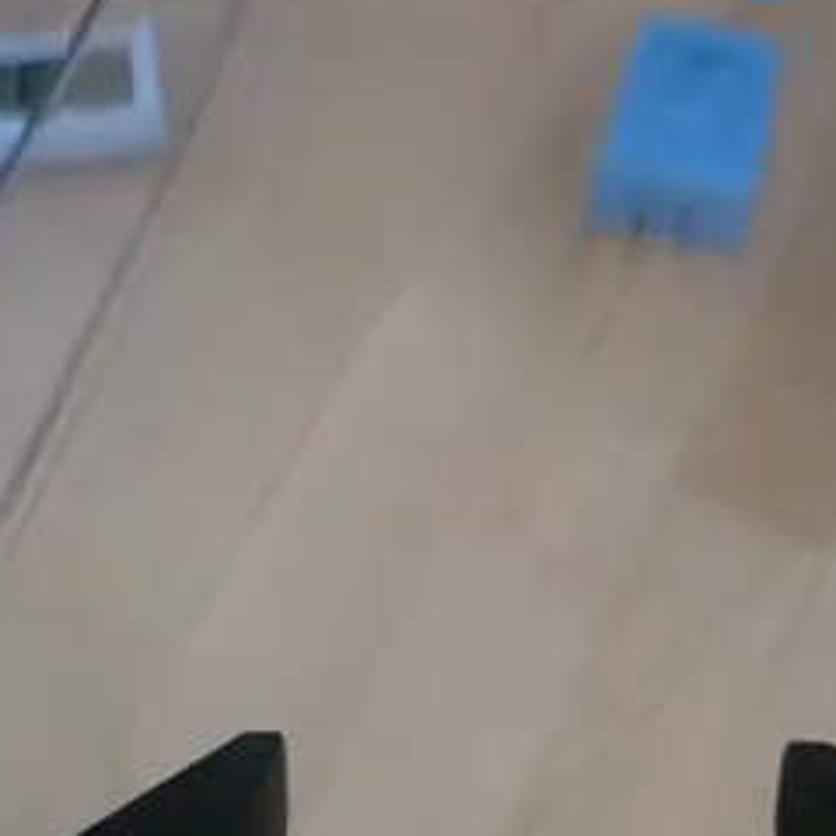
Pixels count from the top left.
Q1. Which side of the image is free of the block located at <697, 92>, right or left?
a) right
b) left
A1. b)

Q2. For a narrow frame that holds only half the photo, left or right, which half should go in so the block located at <697, 92> is included?
a) right
b) left
A2. a)

